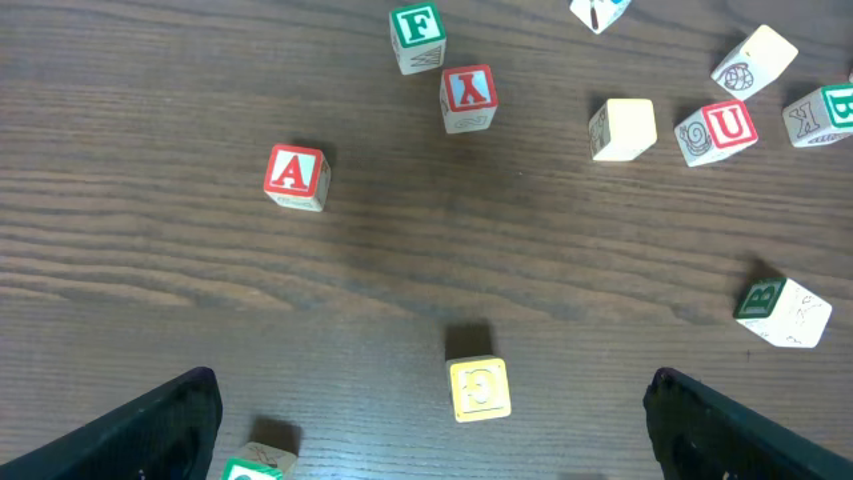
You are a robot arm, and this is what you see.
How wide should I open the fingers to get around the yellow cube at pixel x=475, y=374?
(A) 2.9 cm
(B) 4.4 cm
A

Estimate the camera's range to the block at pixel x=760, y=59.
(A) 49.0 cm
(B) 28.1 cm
B

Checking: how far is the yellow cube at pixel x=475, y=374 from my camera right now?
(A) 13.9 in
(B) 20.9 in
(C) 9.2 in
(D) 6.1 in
C

